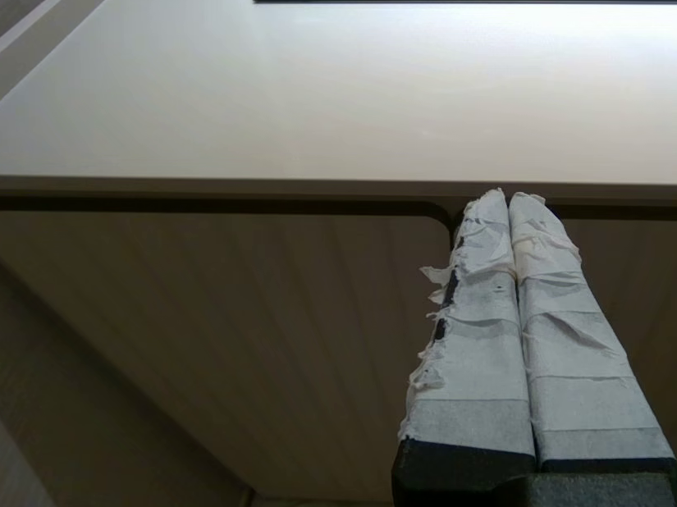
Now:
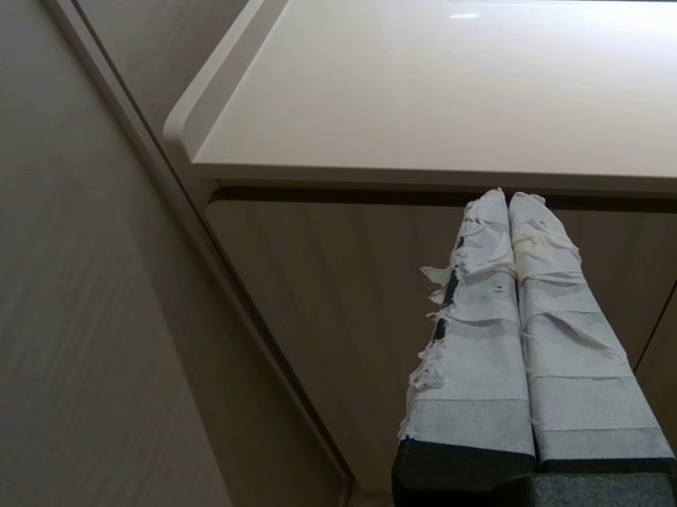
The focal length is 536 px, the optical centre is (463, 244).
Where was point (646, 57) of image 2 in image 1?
[432, 59]
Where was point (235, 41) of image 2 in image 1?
[6, 46]
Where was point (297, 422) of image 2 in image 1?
[167, 425]
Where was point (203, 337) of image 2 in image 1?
[12, 343]
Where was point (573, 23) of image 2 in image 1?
[373, 26]
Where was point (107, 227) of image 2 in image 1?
out of view
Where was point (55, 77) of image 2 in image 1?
out of view
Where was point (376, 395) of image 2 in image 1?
[226, 398]
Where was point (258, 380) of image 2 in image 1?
[102, 384]
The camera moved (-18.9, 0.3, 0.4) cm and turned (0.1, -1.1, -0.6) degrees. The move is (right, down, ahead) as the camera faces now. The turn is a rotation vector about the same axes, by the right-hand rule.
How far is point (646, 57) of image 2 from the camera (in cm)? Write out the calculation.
Match in image 1: (432, 59)
Lens distortion: small
Corrected for the turn = (432, 59) rotated by (-0.1, 1.1, 0.6) degrees = (444, 60)
Parallax in x = 444 - 646 = -202 px
Pixels from centre = 444 - 463 = -19 px
Depth = (focal length · move right - pixels from centre · move ahead) / parallax = (536 · (-18.9) - (-19) · 0.4) / (-202) = (-10130.4 - (-7.6)) / (-202) = -10122.8 / (-202) = 50.1 cm
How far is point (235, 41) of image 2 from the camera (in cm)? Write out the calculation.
Match in image 1: (6, 46)
Lens distortion: small
Corrected for the turn = (6, 46) rotated by (-0.1, 1.1, 0.6) degrees = (26, 46)
Parallax in x = 26 - 235 = -209 px
Pixels from centre = 26 - 463 = -437 px
Depth = (focal length · move right - pixels from centre · move ahead) / parallax = (536 · (-18.9) - (-437) · 0.4) / (-209) = (-10130.4 - (-174.8)) / (-209) = -9955.6 / (-209) = 47.6 cm
